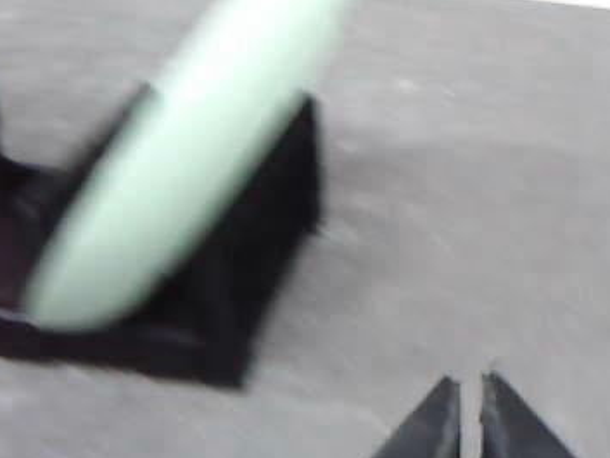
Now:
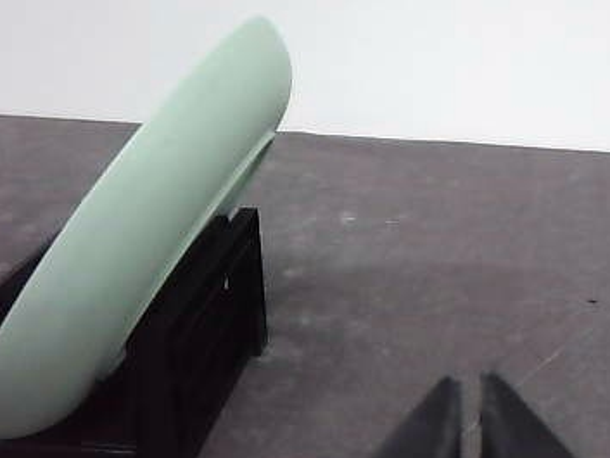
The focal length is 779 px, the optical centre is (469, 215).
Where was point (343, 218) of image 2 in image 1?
[400, 85]
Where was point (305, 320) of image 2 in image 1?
[360, 200]
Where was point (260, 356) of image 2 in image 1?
[315, 236]
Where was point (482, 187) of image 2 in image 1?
[547, 55]
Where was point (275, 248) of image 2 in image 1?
[331, 116]
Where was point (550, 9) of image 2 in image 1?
out of view
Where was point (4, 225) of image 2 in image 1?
[61, 77]
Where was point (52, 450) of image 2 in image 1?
[119, 333]
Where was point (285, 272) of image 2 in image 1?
[341, 144]
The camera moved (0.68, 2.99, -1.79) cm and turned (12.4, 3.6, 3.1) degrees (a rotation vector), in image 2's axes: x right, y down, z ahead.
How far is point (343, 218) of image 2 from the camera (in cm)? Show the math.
Match in image 1: (400, 85)
Lens distortion: small
Corrected for the turn = (400, 85) rotated by (-12.4, -3.6, -3.1) degrees = (349, 260)
Disparity in y = 260 − 218 = 42 px
Pixels from centre = 260 − 215 = 45 px
Depth = (focal length × move down − pixels from centre × move ahead) / disparity = (779 × 2.99 − 45 × (-1.79)) / 42 = (2329.21 − (-80.55)) / 42 = 2409.76 / 42 = 57.4 cm
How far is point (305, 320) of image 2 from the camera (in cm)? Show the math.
Match in image 1: (360, 200)
Lens distortion: small
Corrected for the turn = (360, 200) rotated by (-12.4, -3.6, -3.1) degrees = (311, 379)
Disparity in y = 379 − 320 = 59 px
Pixels from centre = 379 − 215 = 164 px
Depth = (focal length × move down − pixels from centre × move ahead) / disparity = (779 × 2.99 − 164 × (-1.79)) / 59 = (2329.21 − (-293.56)) / 59 = 2622.77 / 59 = 44.5 cm
